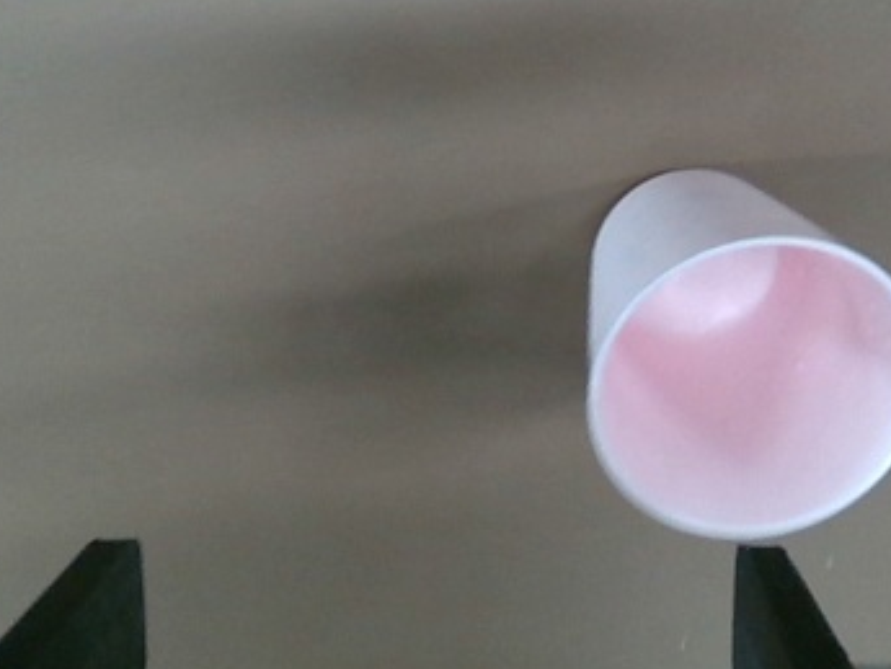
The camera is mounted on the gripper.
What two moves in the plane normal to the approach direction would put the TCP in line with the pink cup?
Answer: 8.4 centimeters right and 0.2 centimeters up.
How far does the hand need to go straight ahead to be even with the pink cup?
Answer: Approximately 12.7 centimeters.
